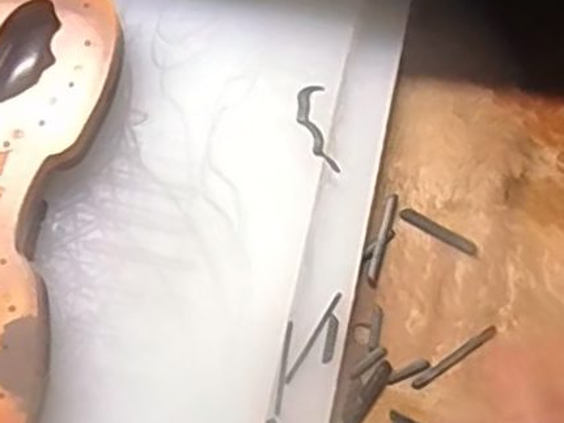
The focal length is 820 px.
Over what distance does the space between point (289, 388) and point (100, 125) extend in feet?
0.504

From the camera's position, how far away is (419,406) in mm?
395

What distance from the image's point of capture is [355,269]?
39.6 centimetres

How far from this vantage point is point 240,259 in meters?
0.383

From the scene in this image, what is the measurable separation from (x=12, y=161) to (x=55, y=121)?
2.7 centimetres

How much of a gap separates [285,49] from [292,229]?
0.311 feet

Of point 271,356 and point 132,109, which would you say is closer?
point 271,356

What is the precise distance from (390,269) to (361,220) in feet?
0.109

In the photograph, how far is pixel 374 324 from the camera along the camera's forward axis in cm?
40.8

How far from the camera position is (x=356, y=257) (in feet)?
1.306

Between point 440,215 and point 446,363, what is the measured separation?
0.077 m

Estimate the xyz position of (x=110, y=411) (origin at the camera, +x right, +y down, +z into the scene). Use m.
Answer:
(-0.075, 0.088, 0.359)

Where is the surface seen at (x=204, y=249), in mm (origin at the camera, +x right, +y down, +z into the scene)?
(-36, 18, 383)

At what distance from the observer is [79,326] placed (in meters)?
0.370

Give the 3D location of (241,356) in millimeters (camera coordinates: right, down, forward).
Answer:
(-18, 65, 369)

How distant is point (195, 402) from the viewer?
1.189 feet

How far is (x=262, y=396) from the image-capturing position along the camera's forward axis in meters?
0.365

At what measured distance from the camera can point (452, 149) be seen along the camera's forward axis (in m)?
0.439

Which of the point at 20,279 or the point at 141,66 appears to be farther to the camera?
the point at 141,66

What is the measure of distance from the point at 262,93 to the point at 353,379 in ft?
0.486

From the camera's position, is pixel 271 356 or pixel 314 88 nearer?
pixel 271 356
